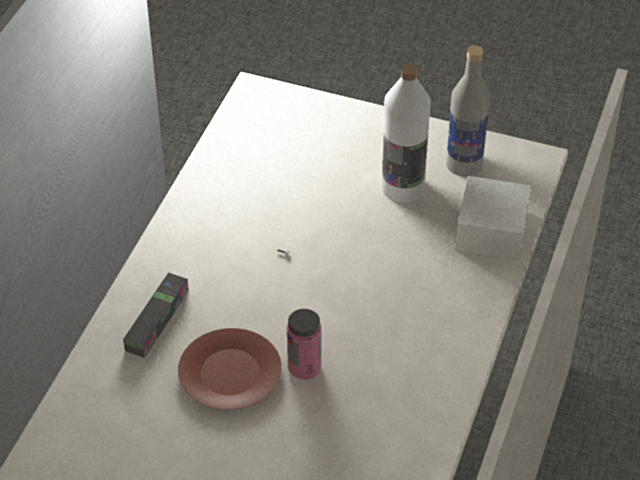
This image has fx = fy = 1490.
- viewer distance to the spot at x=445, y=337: 2.8 meters.
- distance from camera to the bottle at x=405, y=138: 2.9 meters.
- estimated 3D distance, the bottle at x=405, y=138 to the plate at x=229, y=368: 0.6 meters.
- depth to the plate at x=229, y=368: 2.7 meters.
